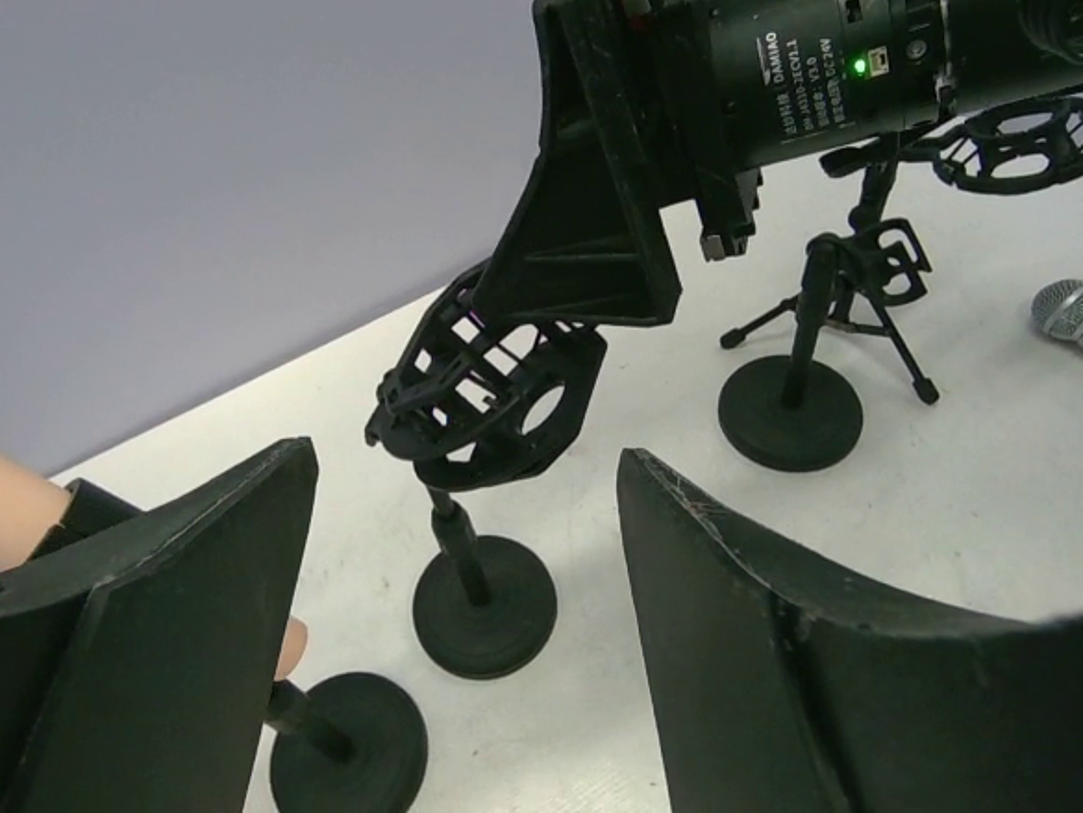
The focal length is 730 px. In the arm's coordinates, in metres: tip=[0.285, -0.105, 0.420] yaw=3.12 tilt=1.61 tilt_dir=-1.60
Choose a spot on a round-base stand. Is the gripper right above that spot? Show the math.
Round-base stand: pixel (369, 710)
Spot straight below the gripper: below the image
Offset right in the image ≈ -0.144 m
Offset up in the image ≈ 0.073 m
Image right, in the arm's axes = (cos(yaw), sin(yaw)) = (cos(3.12), sin(3.12)) = (-1.000, 0.022)
Image up, in the arm's axes = (-sin(yaw), cos(yaw)) = (-0.022, -1.000)
Move = offset right × image right + offset up × image up = -0.144 × (-1.000, 0.022) + 0.073 × (-0.022, -1.000) = (0.142, -0.076) m
Target = tip + move = (0.285, -0.105) + (0.142, -0.076) = (0.427, -0.181) m
Distance to move = √(0.142² + (-0.076)²) = 0.161 m
Lined up (within 0.02 m)? 0.161 ≥ 0.02, so no
